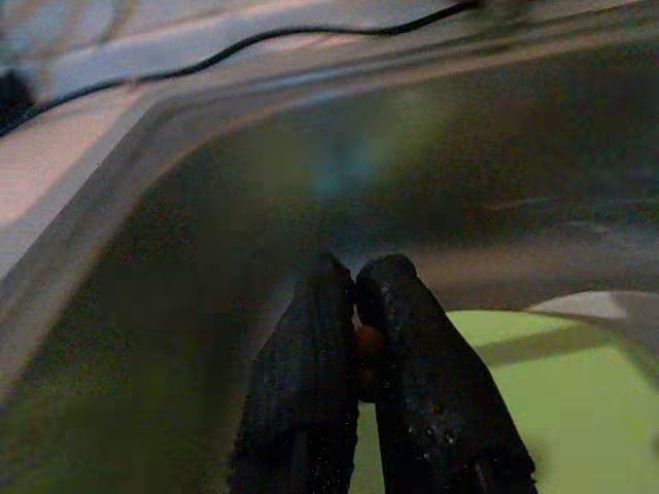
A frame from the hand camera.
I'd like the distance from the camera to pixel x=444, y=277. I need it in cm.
33.9cm.
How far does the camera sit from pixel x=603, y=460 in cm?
16.9cm.
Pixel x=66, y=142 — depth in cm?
31.8cm.
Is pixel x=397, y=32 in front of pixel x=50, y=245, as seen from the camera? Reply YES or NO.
NO.
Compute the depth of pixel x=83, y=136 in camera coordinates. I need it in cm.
32.0cm.
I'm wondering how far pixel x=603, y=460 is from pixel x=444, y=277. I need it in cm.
18.1cm.
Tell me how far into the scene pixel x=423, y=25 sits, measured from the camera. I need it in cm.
31.7cm.
